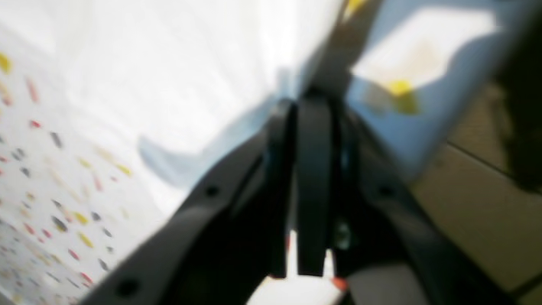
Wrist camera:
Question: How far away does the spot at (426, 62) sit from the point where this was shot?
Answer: Estimated at 108 millimeters.

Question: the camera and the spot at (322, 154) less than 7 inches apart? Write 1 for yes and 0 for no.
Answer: 1

